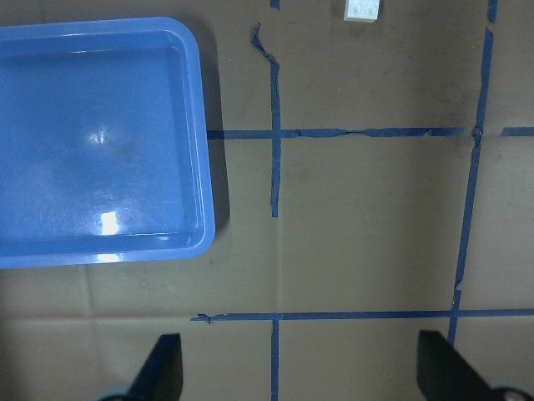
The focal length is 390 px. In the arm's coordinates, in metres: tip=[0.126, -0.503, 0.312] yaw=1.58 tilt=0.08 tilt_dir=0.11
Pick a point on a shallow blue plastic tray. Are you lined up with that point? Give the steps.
Shallow blue plastic tray: pixel (104, 164)
Spot straight below the gripper: (276, 197)
Offset right in the image ≈ -0.204 m
Offset up in the image ≈ 0.045 m
Image right, in the arm's axes = (cos(yaw), sin(yaw)) = (cos(1.58), sin(1.58)) = (-0.009, 1.000)
Image up, in the arm's axes = (-sin(yaw), cos(yaw)) = (-1.000, -0.009)
Move = offset right × image right + offset up × image up = -0.204 × (-0.009, 1.000) + 0.045 × (-1.000, -0.009) = (-0.043, -0.204) m
Target = tip + move = (0.126, -0.503) + (-0.043, -0.204) = (0.083, -0.707) m
Length of the move = √((-0.043)² + (-0.204)²) = 0.208 m
Lined up (within 0.02 m)? 0.208 ≥ 0.02, so no
